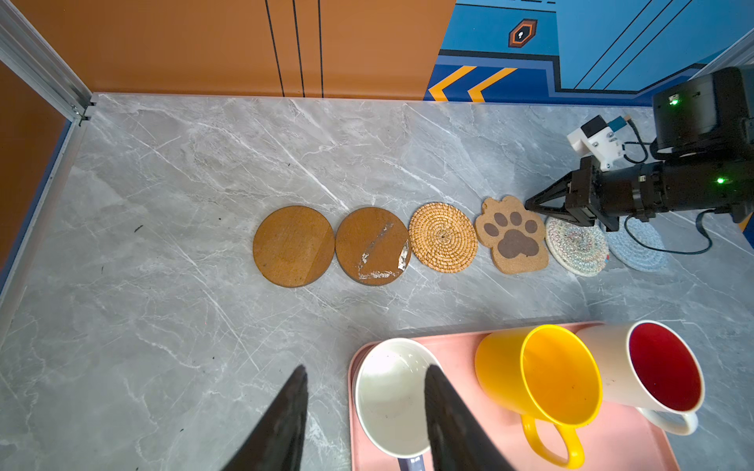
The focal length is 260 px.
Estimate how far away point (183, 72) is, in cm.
44.5
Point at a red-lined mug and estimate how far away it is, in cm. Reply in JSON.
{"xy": [650, 371], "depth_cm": 31.4}
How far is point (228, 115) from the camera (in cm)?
44.4
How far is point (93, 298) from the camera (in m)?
0.317
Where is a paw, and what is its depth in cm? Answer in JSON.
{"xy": [509, 228], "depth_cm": 41.5}
